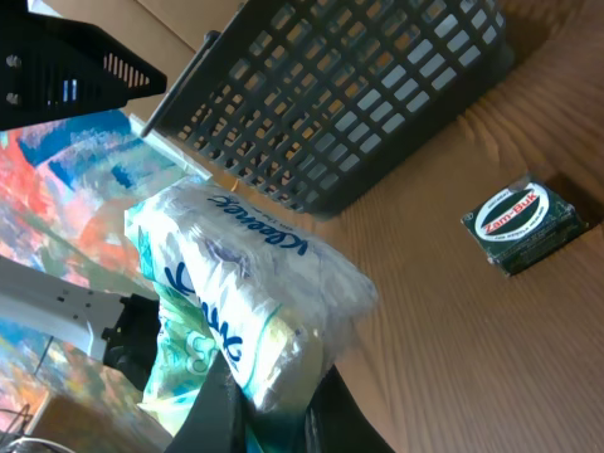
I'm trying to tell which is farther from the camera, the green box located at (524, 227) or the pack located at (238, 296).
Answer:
the green box
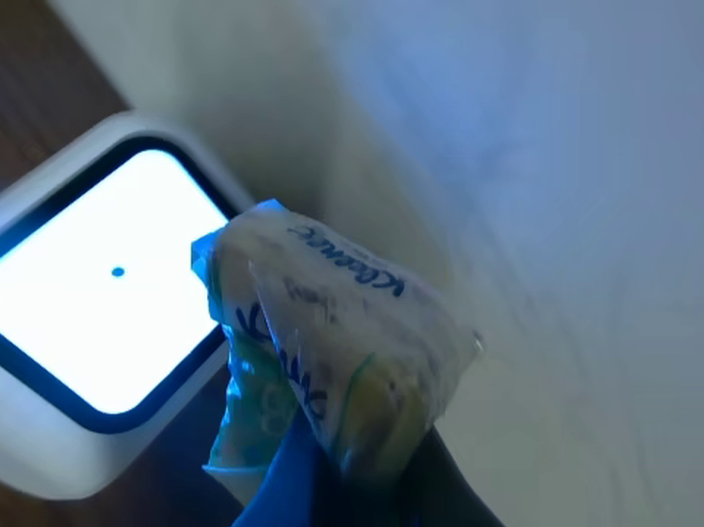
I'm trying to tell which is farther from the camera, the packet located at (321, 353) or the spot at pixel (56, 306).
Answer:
the spot at pixel (56, 306)
